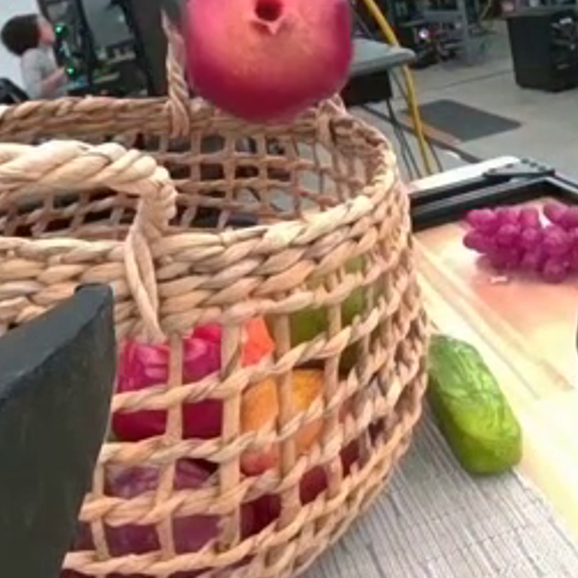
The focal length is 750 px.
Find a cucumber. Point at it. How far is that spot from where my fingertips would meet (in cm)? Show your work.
Where the fingertips would meet: pixel (365, 312), depth ≈ 10.9 cm
Cucumber: pixel (475, 406), depth ≈ 40.0 cm
Forward = object depth - fingertip depth = 40.0 - 10.9 = 29.1 cm
Right of the fingertips ≈ 8.8 cm
Down from the fingertips ≈ 10.1 cm
Total distance = √(forward² + right² + down²) = √(29.1² + 8.8² + 10.1²) = 32.0 cm
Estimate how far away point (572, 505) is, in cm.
36.0
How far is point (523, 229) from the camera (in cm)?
61.8
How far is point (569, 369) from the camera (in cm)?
47.3
